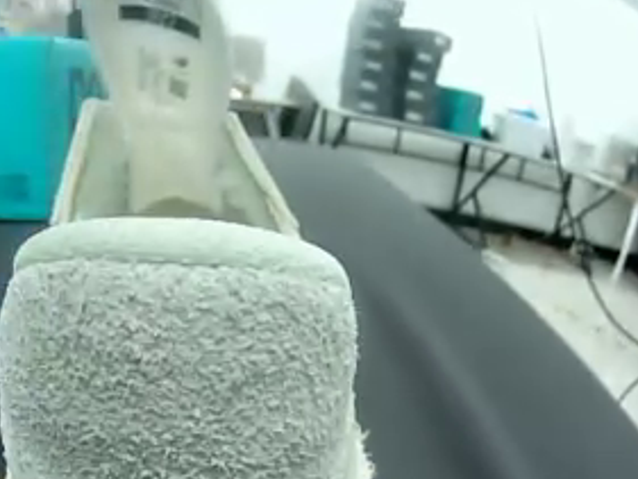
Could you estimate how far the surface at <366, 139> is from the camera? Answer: 326 centimeters
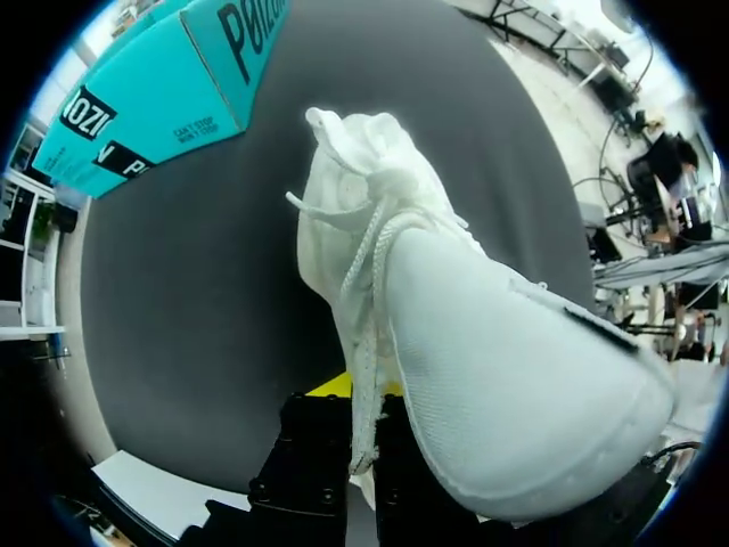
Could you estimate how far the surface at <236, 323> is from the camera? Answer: 17 centimeters
